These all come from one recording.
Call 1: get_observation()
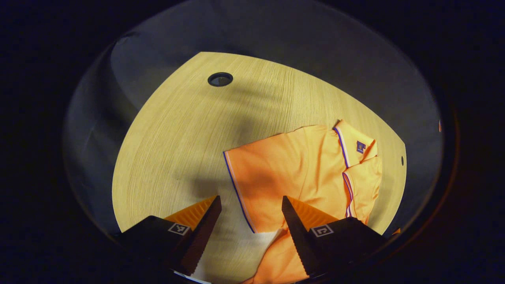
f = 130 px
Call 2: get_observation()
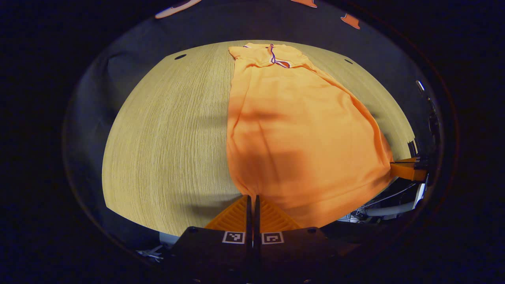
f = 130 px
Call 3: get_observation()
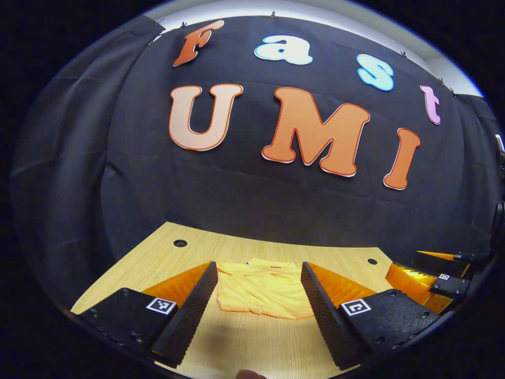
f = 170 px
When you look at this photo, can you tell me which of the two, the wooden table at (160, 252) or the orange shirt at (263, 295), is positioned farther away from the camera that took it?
the wooden table
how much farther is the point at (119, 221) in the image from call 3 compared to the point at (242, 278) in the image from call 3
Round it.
0.17 meters
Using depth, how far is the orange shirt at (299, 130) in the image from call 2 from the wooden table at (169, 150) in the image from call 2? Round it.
0.20 meters
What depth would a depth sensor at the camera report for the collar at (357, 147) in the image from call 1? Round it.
0.21 meters
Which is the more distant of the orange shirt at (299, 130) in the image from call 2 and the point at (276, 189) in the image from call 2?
the orange shirt at (299, 130) in the image from call 2
